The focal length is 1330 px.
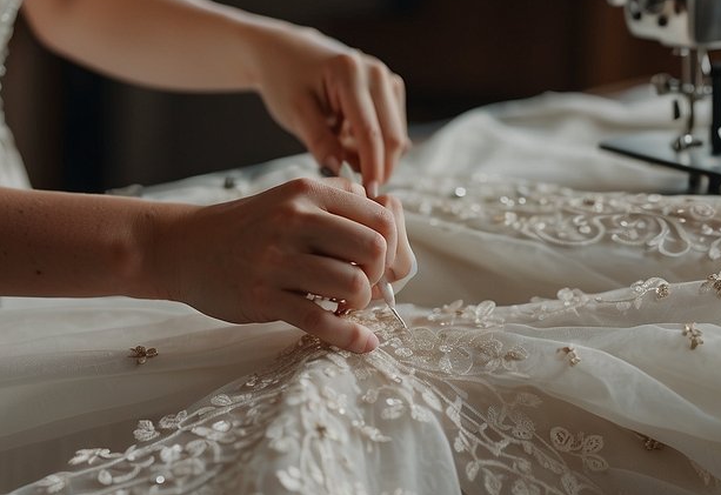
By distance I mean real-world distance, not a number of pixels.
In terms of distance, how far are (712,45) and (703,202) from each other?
31 cm

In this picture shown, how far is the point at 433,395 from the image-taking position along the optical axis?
76cm

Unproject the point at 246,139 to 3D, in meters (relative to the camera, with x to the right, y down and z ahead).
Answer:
(-0.38, -0.36, 4.47)

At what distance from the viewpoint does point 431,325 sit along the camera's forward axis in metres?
0.87

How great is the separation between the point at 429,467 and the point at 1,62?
29.5 inches

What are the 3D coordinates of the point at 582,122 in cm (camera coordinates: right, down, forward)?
(24, -13, 144)

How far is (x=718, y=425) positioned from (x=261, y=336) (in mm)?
285

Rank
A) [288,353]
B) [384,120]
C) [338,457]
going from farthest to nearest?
[384,120]
[288,353]
[338,457]

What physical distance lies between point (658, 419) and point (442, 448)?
0.12 meters

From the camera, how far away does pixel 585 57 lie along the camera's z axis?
10.1 ft

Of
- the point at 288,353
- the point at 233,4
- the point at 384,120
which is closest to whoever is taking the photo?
the point at 288,353

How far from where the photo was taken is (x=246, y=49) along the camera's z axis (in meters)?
1.28

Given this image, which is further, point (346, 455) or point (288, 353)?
point (288, 353)

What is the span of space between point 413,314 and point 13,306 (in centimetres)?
32

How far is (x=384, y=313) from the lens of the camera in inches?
34.7

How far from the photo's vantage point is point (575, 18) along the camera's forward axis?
3.04 m

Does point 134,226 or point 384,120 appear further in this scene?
point 384,120

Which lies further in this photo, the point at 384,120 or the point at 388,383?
the point at 384,120

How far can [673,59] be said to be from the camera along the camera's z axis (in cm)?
276

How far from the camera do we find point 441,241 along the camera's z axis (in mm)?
1024

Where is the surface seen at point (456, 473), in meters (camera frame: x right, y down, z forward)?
(0.05, 0.12, 0.73)

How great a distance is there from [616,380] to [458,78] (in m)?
2.75

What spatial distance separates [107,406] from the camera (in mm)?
813
